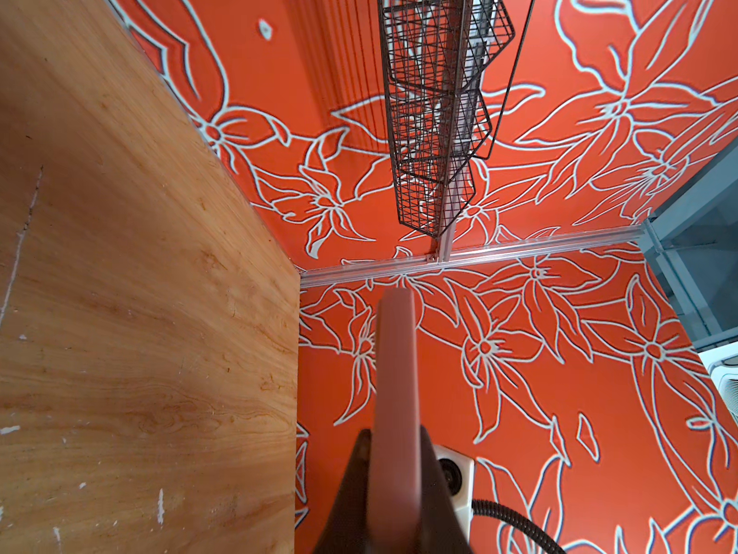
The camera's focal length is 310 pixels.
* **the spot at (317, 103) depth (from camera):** 0.455m
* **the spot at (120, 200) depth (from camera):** 0.305m
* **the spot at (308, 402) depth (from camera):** 0.775m
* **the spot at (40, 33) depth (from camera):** 0.248m
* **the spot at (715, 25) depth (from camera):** 0.380m
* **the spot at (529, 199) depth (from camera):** 0.675m
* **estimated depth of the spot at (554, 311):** 0.772m
